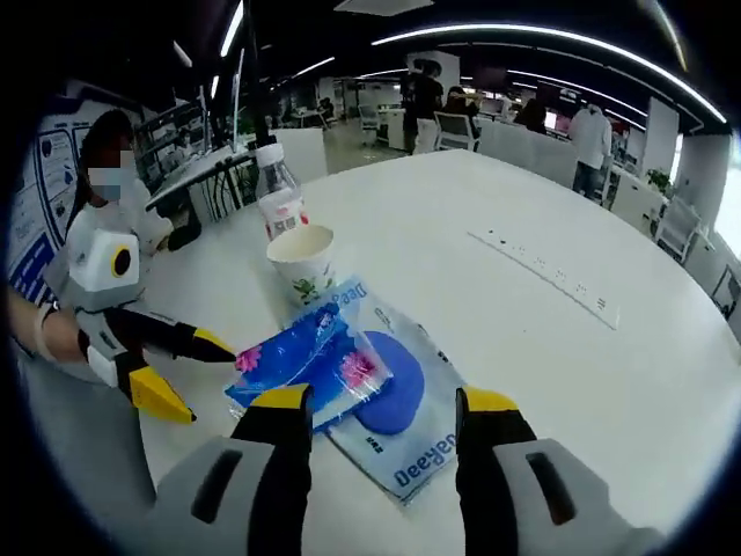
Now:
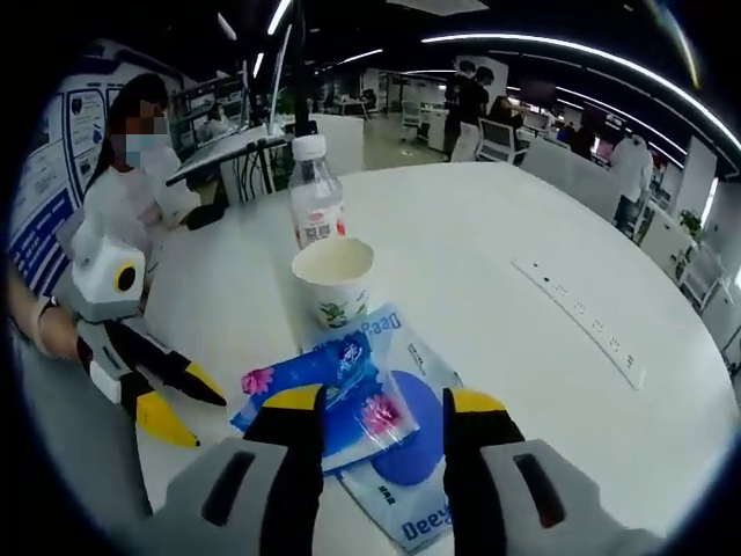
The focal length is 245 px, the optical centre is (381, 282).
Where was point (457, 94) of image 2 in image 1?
[413, 91]
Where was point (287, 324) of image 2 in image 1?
[269, 311]
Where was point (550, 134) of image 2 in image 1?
[507, 118]
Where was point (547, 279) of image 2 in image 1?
[503, 242]
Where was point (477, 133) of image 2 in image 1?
[435, 127]
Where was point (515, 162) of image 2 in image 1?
[475, 149]
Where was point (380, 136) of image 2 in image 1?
[341, 143]
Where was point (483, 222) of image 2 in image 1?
[438, 203]
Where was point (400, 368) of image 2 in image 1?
[370, 329]
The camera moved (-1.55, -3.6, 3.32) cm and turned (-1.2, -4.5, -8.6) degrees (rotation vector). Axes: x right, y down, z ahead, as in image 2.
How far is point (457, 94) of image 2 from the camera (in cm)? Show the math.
Same point in image 1: (413, 91)
Lens distortion: too large to triangulate
Estimated depth ≈ 244.0 cm
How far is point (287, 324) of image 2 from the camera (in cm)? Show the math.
Same point in image 1: (269, 311)
Lens distortion: too large to triangulate
Estimated depth ≈ 25.4 cm
